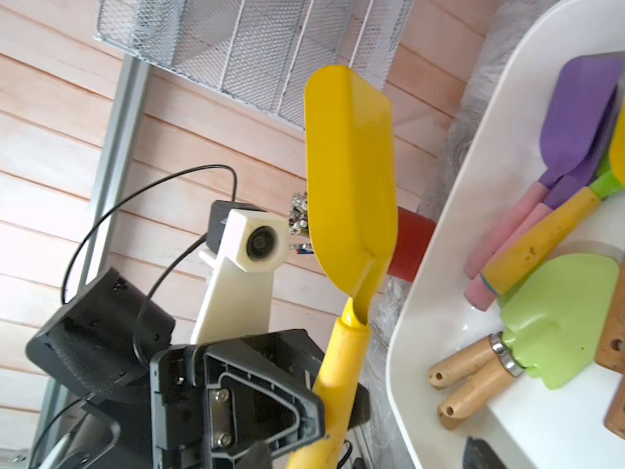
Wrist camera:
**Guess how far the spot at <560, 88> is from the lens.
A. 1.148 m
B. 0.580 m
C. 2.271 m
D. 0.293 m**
D

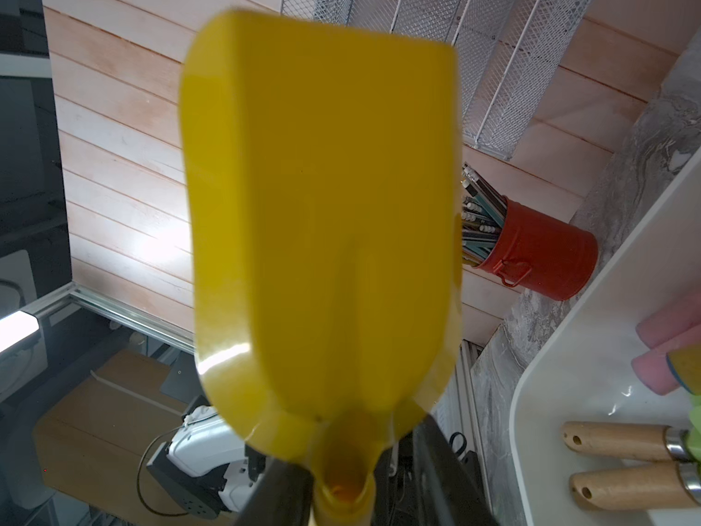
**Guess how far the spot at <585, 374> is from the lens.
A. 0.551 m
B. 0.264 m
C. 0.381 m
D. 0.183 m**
B

